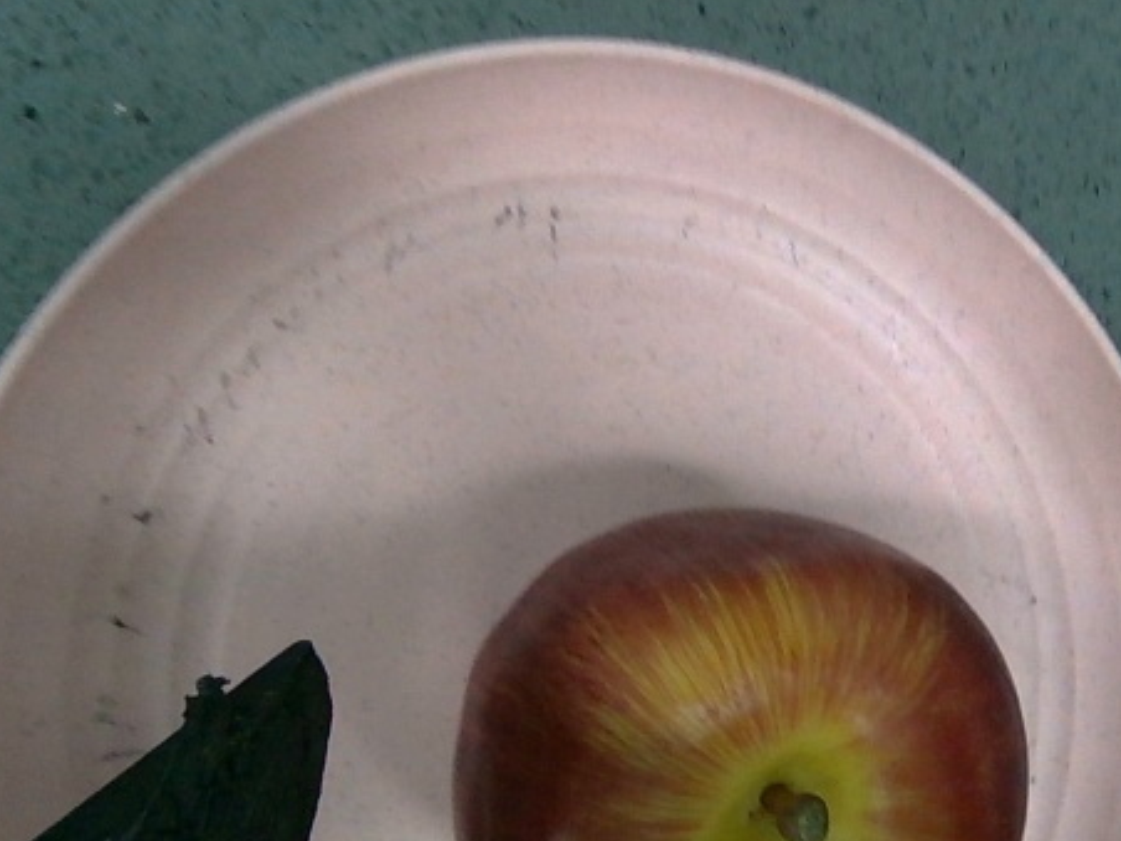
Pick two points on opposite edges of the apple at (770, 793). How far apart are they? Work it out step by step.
Actual span: about 7.3 cm
Edge pixels: (455, 793), (1025, 793)
Span in pixels = 1025 - 455 = 570 px
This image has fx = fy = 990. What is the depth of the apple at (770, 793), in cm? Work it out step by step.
Distance from the camera = focal length * actual span / span in pixels = 990 * 7.3 / 570 = 12.7 cm
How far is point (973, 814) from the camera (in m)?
0.122
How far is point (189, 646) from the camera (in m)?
0.167
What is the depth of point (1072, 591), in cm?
20.6
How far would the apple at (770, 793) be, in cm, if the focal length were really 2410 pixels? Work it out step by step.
Distance from the camera = focal length * actual span / span in pixels = 2410 * 7.3 / 570 = 30.9 cm
